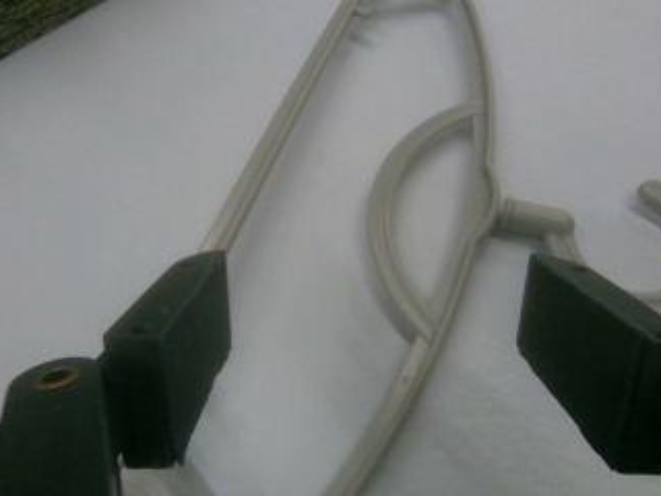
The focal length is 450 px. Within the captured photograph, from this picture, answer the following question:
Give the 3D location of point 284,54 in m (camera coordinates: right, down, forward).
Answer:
(-0.027, -0.113, 0.261)

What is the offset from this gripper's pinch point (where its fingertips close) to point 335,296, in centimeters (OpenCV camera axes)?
(-0.8, 1.3, 6.7)

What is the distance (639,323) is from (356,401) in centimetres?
10.5

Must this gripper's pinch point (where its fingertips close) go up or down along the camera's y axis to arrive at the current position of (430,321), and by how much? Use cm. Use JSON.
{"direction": "down", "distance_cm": 2.1}

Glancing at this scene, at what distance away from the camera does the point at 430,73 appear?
0.239 m

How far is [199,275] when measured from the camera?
8.7cm

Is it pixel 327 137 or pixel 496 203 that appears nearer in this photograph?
pixel 496 203

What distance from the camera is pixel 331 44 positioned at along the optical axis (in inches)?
10.05

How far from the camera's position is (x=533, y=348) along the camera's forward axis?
3.67 inches

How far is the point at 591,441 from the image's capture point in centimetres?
7.6

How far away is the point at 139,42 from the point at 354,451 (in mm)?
272

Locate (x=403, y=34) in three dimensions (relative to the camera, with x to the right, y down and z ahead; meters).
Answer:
(0.043, -0.124, 0.259)

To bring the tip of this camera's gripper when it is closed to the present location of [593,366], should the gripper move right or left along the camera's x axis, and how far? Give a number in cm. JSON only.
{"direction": "right", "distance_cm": 3.5}

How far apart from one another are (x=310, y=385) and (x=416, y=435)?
0.131 feet

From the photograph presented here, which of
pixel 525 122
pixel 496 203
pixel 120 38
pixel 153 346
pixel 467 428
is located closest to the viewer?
pixel 153 346

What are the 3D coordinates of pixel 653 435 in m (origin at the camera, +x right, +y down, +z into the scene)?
(0.050, 0.029, 0.069)

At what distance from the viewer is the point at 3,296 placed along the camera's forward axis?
197 millimetres

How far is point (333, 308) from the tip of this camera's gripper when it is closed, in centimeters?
6.7

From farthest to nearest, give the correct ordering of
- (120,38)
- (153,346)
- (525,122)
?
(120,38) > (525,122) > (153,346)

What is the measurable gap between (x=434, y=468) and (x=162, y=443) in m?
0.104

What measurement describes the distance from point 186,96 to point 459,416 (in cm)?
21.4

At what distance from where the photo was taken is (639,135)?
203 mm

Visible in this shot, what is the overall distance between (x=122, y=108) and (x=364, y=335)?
19.0cm

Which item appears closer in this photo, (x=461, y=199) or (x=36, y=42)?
(x=461, y=199)

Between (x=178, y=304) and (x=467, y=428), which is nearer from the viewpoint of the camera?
(x=178, y=304)

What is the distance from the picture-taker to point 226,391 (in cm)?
16.4

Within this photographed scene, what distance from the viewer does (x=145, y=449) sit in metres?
0.069
